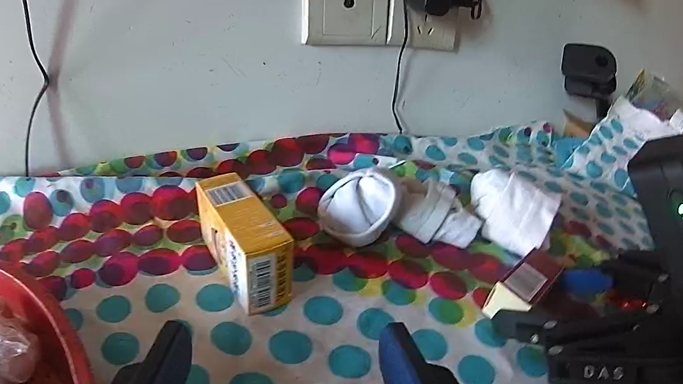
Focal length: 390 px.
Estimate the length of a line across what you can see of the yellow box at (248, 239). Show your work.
Actual size ≈ 10.0 cm
Edges: (213, 176), (284, 305)
Size in pixels = sqrt((284 - 213)^2 + (305 - 176)^2) = 147 px
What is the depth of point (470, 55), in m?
0.39
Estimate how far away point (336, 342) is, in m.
0.22
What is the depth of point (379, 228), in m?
0.27
